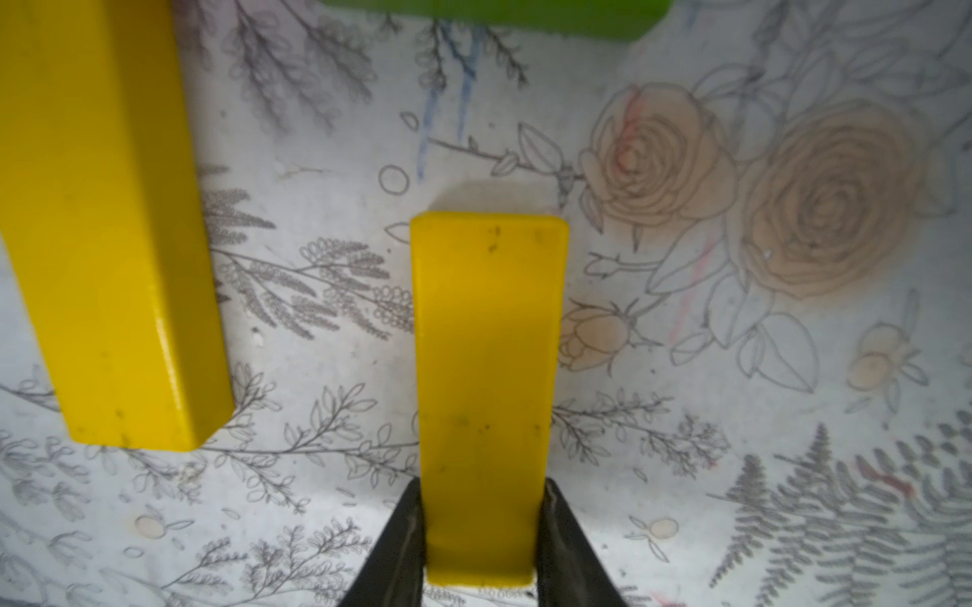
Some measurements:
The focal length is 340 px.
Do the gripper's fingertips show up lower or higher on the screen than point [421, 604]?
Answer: In the picture, the gripper's fingertips appear higher than point [421, 604].
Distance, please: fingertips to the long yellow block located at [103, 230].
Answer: roughly 10.1cm
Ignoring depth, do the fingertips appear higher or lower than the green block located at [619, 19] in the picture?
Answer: In the picture, the fingertips appear lower than the green block located at [619, 19].
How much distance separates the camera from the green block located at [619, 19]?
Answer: 5.8cm, roughly.
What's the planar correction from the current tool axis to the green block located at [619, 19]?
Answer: Just 2.3cm right and 10.2cm up.
